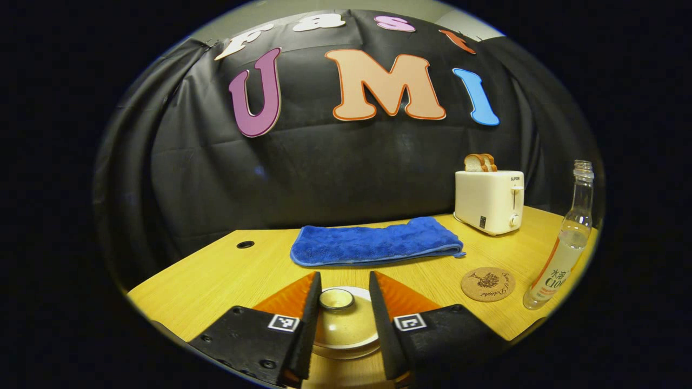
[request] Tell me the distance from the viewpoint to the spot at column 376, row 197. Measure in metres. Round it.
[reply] 0.49 m
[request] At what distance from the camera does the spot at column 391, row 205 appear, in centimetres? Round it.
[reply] 50 cm
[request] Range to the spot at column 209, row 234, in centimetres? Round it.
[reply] 49 cm
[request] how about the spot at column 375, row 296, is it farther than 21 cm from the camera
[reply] Nope
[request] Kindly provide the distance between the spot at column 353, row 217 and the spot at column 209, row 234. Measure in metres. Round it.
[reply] 0.54 m
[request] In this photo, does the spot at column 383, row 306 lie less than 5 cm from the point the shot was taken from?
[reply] Nope
